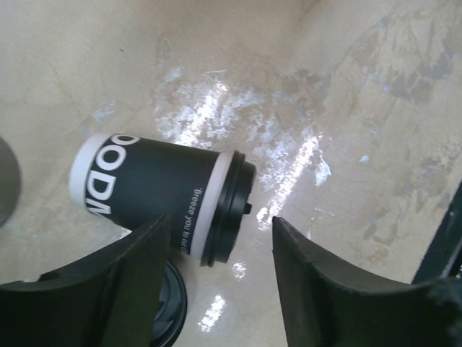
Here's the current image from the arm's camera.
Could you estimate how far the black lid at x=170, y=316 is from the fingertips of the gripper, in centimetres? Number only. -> 14.1
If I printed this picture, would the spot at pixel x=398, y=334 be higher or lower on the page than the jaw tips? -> lower
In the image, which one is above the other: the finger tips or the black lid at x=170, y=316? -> the finger tips
